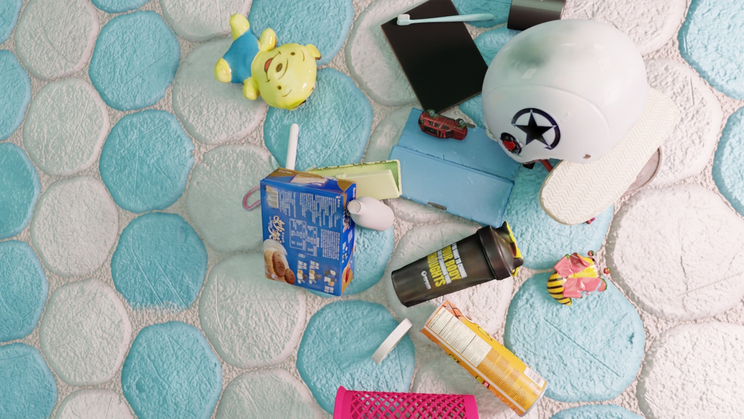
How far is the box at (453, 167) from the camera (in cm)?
96.7
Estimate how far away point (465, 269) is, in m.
0.878
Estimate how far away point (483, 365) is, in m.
0.871
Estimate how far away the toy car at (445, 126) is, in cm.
95.7
